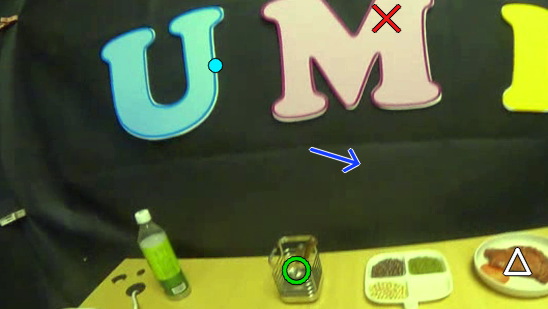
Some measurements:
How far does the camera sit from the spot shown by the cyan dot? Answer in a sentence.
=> The distance between the lens and the spot shown by the cyan dot is 745 millimeters.
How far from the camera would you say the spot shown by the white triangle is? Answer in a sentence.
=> The camera is separated from the spot shown by the white triangle by 468 millimeters.
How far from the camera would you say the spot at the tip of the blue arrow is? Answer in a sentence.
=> The range from the camera to the spot at the tip of the blue arrow is 725 millimeters.
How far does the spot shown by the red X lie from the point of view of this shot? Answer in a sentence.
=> The range from the camera to the spot shown by the red X is 637 millimeters.
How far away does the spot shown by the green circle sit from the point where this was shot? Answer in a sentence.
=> In this image, the depth of the spot shown by the green circle is roughly 571 millimeters.
